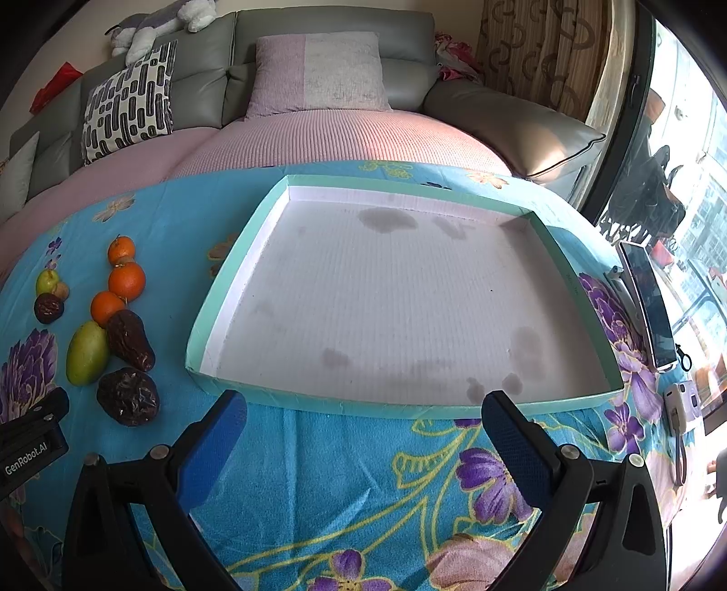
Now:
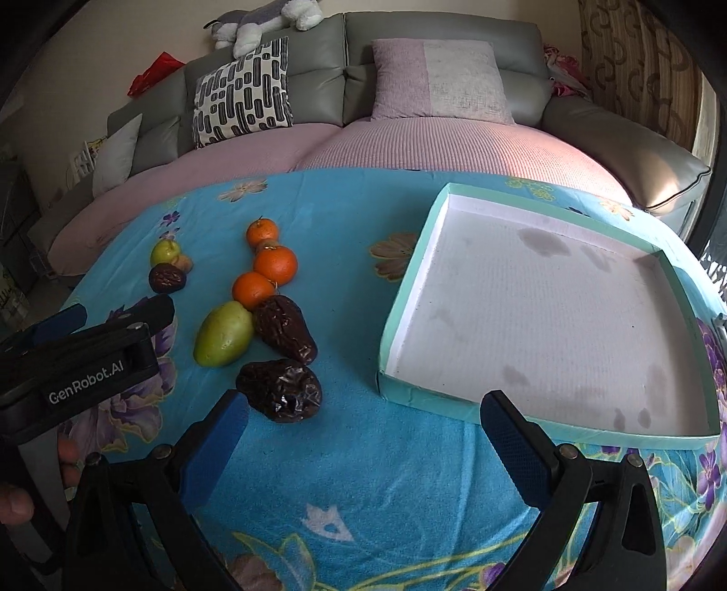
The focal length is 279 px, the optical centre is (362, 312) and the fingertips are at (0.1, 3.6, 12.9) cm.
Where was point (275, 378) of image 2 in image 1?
[115, 385]
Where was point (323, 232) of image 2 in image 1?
[174, 242]
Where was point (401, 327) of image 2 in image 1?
[219, 324]
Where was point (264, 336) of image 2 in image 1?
[114, 350]
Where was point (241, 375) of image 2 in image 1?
[100, 388]
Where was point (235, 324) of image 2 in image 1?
[91, 342]
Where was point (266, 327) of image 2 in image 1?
[113, 341]
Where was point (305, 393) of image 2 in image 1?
[140, 396]
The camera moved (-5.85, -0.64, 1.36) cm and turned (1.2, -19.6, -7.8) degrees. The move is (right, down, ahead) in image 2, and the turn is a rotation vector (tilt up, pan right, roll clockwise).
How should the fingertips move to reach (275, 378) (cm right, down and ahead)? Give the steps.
In image 1: (115, 385)
Lens distortion: too large to triangulate
Depth ≈ 14.1 cm
Right of the camera ≈ -4.6 cm
Down from the camera ≈ 3.5 cm
From the fingertips = (right, down, depth) - fingertips = (-4.6, 3.5, 14.1) - (0.1, 3.6, 12.9) = (-4.7, -0.1, 1.2) cm
Between the fingers? maybe
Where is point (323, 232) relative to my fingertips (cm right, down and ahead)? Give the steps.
In image 1: (174, 242)
Lens distortion: too large to triangulate
Depth ≈ 28.0 cm
Right of the camera ≈ -4.0 cm
Down from the camera ≈ -8.4 cm
From the fingertips = (right, down, depth) - fingertips = (-4.0, -8.4, 28.0) - (0.1, 3.6, 12.9) = (-4.1, -12.0, 15.1) cm
Between the fingers? no
